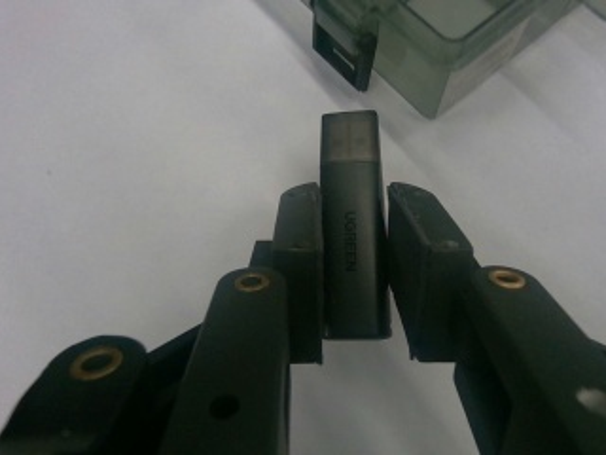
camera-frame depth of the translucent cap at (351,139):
11 cm
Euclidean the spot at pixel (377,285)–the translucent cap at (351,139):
4 cm
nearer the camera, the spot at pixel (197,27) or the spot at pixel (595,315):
the spot at pixel (595,315)
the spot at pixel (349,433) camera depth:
12 cm
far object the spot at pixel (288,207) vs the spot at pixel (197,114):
the spot at pixel (197,114)
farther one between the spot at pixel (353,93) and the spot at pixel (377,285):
the spot at pixel (353,93)
